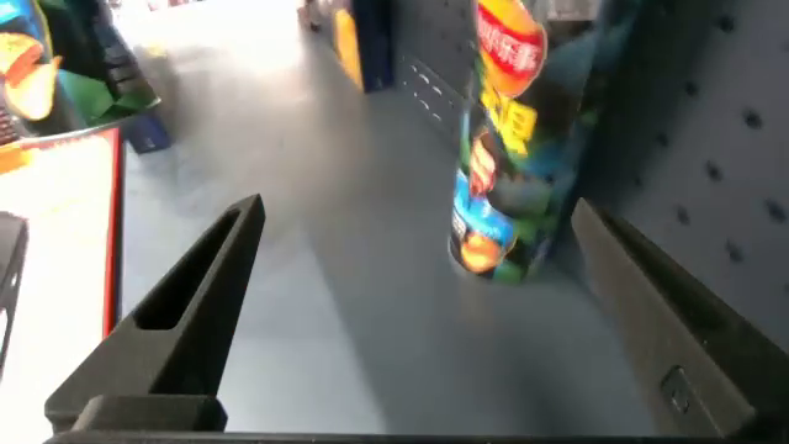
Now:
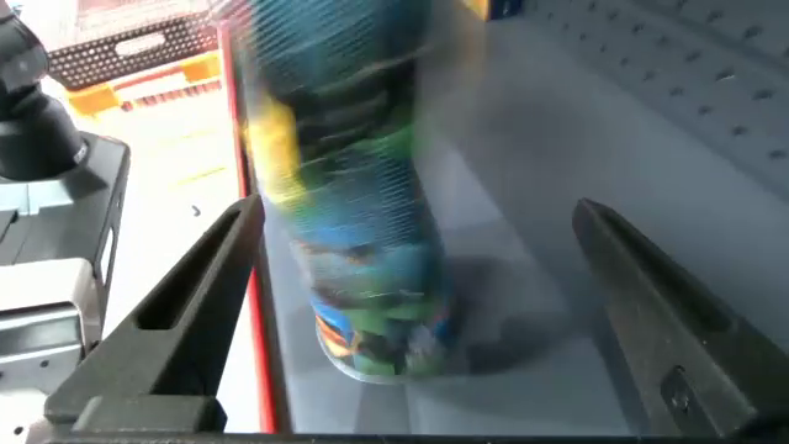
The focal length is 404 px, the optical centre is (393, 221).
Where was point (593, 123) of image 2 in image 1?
[446, 204]
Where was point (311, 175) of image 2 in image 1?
moved
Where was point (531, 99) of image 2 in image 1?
[396, 179]
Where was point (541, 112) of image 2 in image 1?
[403, 194]
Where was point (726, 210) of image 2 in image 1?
[542, 291]
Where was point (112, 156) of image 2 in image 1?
[8, 235]
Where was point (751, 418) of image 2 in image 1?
on the gripper
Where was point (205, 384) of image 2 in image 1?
on the gripper
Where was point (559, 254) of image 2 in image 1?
[393, 347]
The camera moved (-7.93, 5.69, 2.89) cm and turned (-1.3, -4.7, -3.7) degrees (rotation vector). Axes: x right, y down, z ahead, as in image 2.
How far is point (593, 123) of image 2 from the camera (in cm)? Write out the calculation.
Same point in image 1: (446, 204)
Lens distortion: small
Corrected for the turn = (446, 204) rotated by (1.3, 4.7, 3.7) degrees = (482, 199)
Shift in x = 482 − 593 = -111 px
Pixels from centre = 482 − 393 = 89 px
Depth = (focal length × move right − pixels from centre × move ahead) ÷ shift = (404 × (-7.93) − 89 × 2.89) ÷ (-111) = (-3203.72 − 257.21) ÷ (-111) = -3460.93 ÷ (-111) = 31.2 cm
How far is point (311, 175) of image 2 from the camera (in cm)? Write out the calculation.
Same point in image 1: it moved, so can't triangulate
Estimated depth ≈ 9.6 cm
